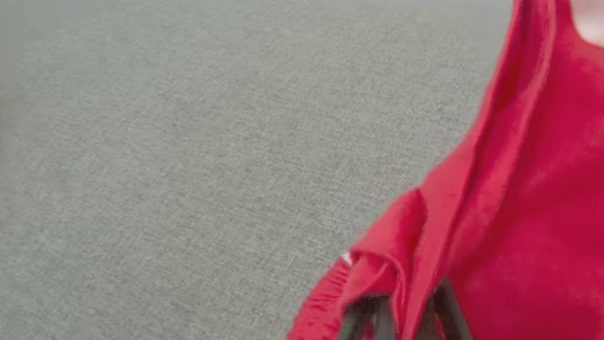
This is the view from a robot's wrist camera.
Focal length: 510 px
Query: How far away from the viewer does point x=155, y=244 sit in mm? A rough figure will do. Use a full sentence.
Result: Seen from the camera, point x=155, y=244 lies at a depth of 230 mm.
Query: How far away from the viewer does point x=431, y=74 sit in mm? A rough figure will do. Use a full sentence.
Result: Seen from the camera, point x=431, y=74 lies at a depth of 232 mm.
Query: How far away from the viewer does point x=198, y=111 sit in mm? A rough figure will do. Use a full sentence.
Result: Seen from the camera, point x=198, y=111 lies at a depth of 276 mm.
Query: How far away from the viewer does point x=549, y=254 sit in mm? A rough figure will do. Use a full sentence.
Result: Seen from the camera, point x=549, y=254 lies at a depth of 132 mm.
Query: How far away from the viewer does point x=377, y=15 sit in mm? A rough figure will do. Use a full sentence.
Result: Seen from the camera, point x=377, y=15 lies at a depth of 278 mm.
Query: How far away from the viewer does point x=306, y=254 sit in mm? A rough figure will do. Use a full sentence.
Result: Seen from the camera, point x=306, y=254 lies at a depth of 194 mm.
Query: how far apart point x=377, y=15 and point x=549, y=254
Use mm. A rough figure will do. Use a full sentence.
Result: The real-world distance between point x=377, y=15 and point x=549, y=254 is approximately 182 mm.
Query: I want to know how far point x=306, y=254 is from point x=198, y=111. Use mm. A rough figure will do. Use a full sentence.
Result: The Euclidean distance from point x=306, y=254 to point x=198, y=111 measures 114 mm.
